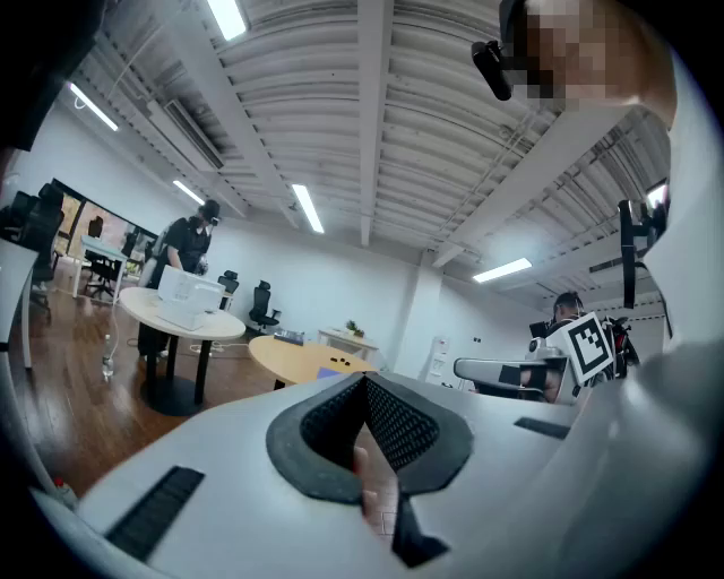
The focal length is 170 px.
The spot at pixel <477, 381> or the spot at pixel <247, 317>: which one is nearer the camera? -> The spot at pixel <477, 381>
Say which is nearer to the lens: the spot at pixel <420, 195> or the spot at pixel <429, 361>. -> The spot at pixel <420, 195>
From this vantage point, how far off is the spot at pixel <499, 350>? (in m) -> 3.55m
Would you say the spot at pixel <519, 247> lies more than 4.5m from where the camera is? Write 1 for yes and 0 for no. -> 0
